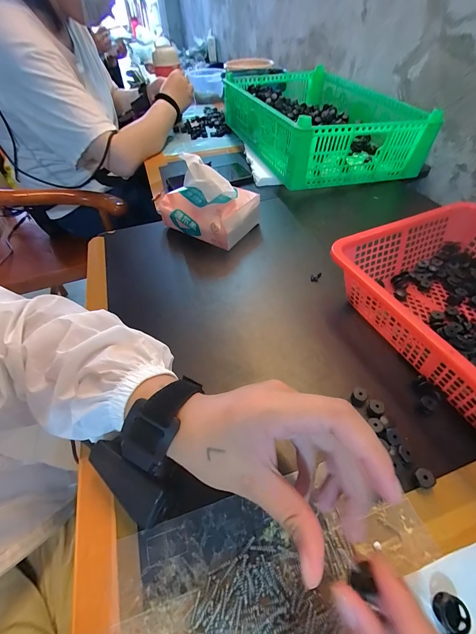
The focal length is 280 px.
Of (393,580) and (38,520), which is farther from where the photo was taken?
(38,520)

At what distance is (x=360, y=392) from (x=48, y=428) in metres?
0.273

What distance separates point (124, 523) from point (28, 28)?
2.736 feet

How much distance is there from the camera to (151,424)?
18.6cm

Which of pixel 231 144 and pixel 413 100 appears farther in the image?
pixel 231 144

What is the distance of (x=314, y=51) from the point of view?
0.868 metres

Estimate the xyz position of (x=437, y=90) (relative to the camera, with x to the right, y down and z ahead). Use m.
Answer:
(0.403, -0.458, 0.558)

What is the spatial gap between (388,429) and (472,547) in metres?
0.083

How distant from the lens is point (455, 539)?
196 mm

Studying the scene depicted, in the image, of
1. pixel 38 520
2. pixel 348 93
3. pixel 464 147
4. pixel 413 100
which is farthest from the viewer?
pixel 348 93

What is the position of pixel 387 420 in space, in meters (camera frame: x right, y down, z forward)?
(0.132, 0.091, 0.246)

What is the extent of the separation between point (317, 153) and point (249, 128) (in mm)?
283

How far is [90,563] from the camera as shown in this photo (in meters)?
0.196

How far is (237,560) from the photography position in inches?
7.56

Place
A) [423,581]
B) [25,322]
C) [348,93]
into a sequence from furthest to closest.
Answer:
[348,93] → [25,322] → [423,581]

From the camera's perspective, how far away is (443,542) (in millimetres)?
196

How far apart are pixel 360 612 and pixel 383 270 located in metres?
0.328

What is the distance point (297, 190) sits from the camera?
1.731 feet

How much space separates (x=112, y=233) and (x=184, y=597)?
47.5 centimetres

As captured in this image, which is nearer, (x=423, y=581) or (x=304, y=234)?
(x=423, y=581)

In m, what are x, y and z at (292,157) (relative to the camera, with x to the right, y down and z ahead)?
(0.097, -0.285, 0.495)

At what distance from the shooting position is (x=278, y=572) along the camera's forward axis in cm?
18.7

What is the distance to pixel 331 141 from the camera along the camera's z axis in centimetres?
47.5
